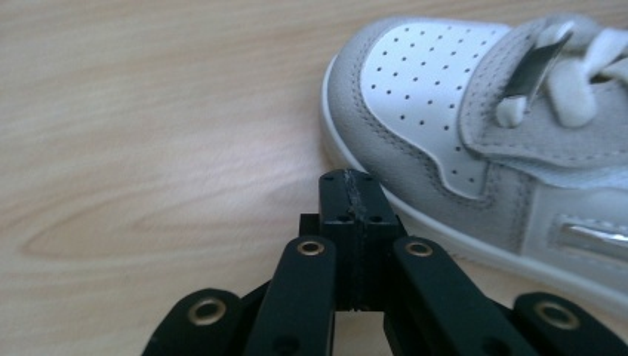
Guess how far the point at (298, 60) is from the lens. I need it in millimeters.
147 millimeters
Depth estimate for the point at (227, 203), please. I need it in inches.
4.9 inches
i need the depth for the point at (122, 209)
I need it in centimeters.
12.3 centimeters
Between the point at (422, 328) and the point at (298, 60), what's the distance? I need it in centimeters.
12.4 centimeters
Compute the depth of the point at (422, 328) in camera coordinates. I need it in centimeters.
5.7 centimeters
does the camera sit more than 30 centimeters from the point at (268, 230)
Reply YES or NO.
NO
